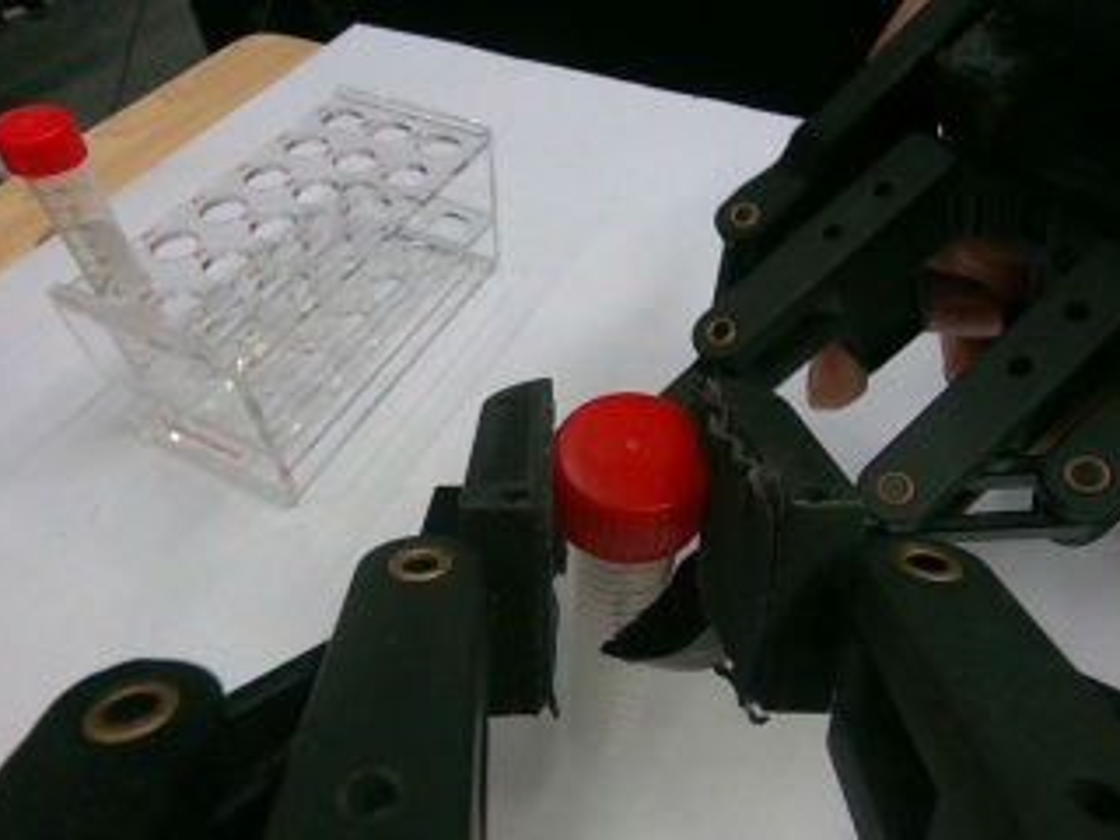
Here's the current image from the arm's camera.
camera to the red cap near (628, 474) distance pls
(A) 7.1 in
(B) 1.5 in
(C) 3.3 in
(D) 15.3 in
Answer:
C
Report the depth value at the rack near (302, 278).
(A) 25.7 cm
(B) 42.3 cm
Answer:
A
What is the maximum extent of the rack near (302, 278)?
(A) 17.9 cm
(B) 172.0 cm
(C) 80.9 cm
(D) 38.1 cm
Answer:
A
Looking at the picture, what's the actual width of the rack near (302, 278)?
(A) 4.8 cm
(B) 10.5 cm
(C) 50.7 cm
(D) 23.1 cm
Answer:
B
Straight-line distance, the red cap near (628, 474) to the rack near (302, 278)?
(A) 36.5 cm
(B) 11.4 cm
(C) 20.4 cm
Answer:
C
